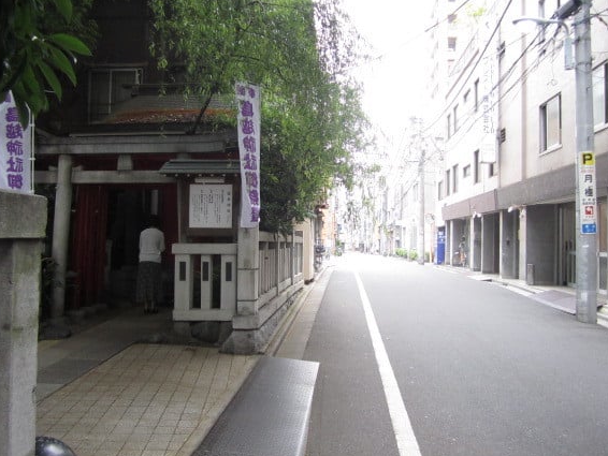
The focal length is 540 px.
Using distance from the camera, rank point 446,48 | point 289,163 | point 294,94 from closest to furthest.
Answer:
point 294,94 → point 289,163 → point 446,48

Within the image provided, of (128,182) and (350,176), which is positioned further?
(350,176)

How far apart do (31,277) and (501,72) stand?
23.8 metres

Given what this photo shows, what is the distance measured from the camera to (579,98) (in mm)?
11621

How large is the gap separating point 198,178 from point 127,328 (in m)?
2.74

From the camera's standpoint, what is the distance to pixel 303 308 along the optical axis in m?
12.6

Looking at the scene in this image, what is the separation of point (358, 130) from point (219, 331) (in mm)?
4085

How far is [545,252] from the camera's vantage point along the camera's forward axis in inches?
774

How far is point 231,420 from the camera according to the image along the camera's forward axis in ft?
16.1

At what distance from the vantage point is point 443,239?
123 ft

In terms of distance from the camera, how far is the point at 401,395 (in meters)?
6.02

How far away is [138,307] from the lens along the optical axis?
34.3ft

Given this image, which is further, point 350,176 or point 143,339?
point 350,176

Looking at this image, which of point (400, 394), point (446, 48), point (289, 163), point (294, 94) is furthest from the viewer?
point (446, 48)

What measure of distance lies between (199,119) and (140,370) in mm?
3562

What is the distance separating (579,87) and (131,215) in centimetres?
1033

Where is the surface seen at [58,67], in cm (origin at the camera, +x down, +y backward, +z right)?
(-66, -222, -101)

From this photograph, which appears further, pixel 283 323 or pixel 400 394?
pixel 283 323

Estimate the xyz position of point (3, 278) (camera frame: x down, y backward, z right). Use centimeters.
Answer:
(23, -251, -139)

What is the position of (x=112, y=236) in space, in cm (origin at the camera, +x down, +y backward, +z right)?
(19, -1206, -427)

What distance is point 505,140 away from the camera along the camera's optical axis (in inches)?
888

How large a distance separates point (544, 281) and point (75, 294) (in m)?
16.4

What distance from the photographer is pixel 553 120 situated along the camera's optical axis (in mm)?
17659
